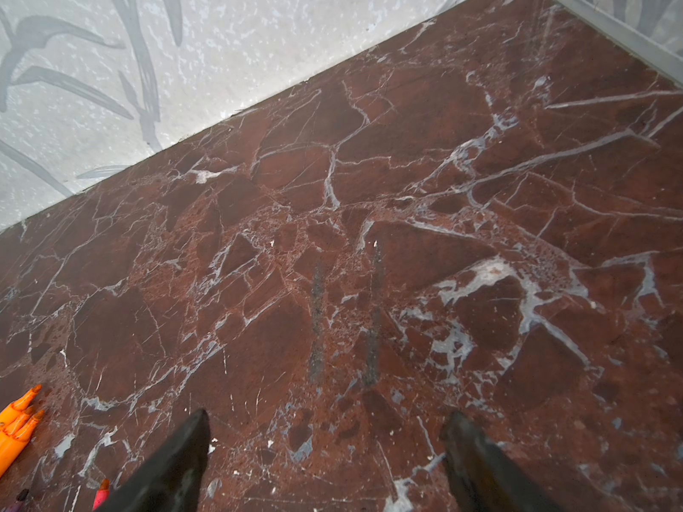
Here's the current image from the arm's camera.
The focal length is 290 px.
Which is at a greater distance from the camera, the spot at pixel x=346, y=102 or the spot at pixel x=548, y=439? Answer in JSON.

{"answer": "spot at pixel x=346, y=102"}

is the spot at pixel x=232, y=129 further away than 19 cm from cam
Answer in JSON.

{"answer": true}

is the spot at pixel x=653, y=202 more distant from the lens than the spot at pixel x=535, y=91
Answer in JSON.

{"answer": false}

